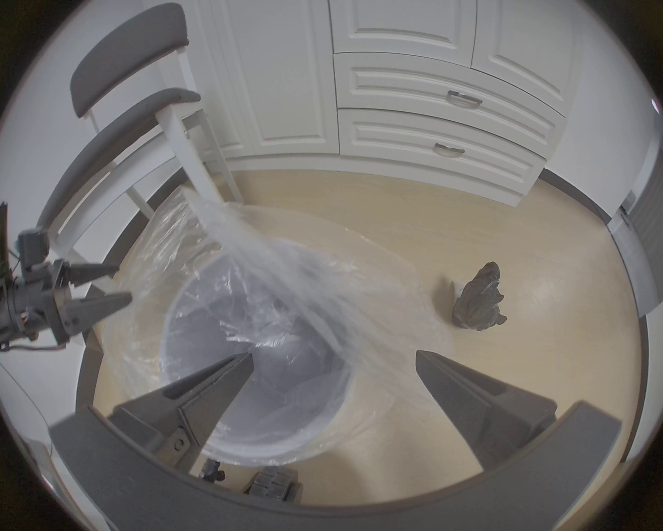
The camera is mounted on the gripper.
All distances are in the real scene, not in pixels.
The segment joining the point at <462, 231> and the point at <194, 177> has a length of 70 centimetres.
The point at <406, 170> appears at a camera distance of 63 centimetres.
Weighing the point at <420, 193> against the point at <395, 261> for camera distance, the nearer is the point at <395, 261>.
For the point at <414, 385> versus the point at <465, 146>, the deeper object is the point at <465, 146>.
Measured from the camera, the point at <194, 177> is 22 centimetres away.
